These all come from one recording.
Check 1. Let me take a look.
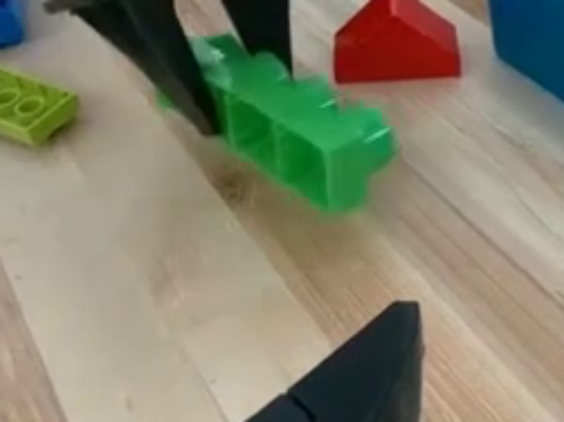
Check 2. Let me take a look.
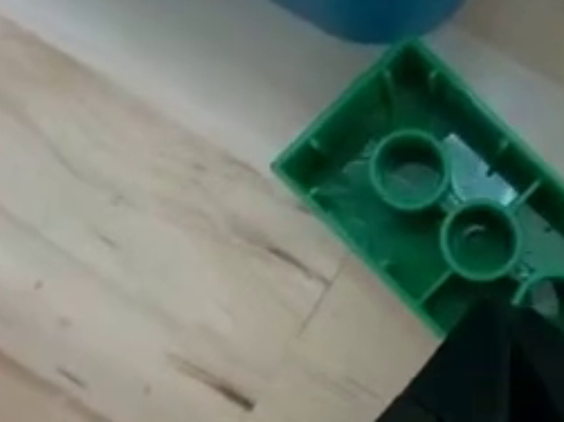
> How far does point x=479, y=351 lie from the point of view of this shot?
Close to 8.4 cm.
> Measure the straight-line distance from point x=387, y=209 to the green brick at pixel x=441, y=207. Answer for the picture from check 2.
Straight line: 1.1 cm.
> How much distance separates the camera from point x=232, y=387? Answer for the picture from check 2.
Looks like 14.1 cm.
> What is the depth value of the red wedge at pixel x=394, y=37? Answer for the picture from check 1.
About 35.3 cm.
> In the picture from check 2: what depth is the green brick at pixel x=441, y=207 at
The green brick at pixel x=441, y=207 sits about 12.5 cm away.
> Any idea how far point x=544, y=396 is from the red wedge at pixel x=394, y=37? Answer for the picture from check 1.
Estimated: 19.2 cm.
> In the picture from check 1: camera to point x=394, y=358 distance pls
It's about 8.4 cm away.
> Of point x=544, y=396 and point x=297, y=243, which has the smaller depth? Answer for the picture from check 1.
Point x=544, y=396 is closer to the camera.
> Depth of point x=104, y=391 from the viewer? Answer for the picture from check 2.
I'd estimate 14.6 cm.
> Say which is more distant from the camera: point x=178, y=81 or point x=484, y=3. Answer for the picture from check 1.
It would be point x=484, y=3.
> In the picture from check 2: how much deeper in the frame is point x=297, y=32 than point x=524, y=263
Close to 2.4 cm.
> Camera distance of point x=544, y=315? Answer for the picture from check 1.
Roughly 25.8 cm.
